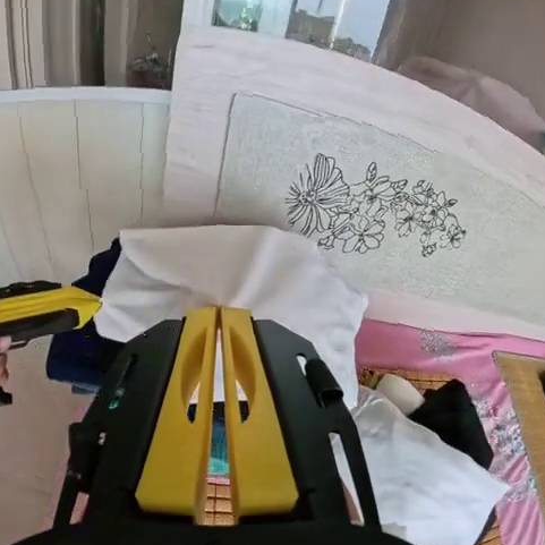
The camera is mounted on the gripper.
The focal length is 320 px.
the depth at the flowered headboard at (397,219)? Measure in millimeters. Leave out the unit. 607
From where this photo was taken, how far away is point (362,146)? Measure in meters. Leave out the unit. 0.528
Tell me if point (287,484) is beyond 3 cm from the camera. Yes
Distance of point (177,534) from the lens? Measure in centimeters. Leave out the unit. 4.1
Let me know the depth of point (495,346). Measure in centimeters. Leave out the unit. 81.9
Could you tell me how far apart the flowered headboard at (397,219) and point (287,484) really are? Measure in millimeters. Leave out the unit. 618
